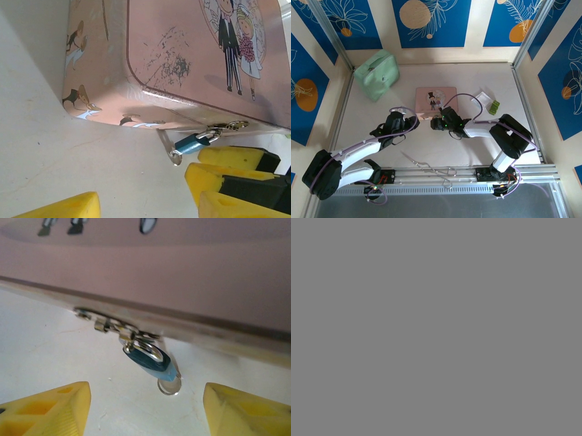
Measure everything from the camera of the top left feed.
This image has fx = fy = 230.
Depth of the padlock at (191, 144) from the viewer? Roughly 208 mm
Depth of the pink picture tin at (191, 45) from the viewer? Roughly 147 mm
Depth of the silver key at (172, 153) from the viewer? Roughly 232 mm
Depth of pixel (171, 14) from the viewer? Roughly 139 mm
